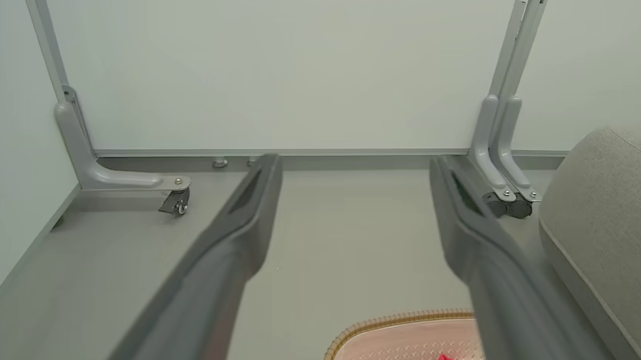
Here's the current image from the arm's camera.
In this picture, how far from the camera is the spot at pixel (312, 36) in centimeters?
76.7
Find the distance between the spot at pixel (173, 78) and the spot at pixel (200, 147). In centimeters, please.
17.7
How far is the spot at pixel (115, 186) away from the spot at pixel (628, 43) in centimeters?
123.0
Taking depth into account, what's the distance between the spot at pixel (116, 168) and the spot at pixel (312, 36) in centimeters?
57.5
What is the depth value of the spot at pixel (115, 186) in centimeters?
77.6
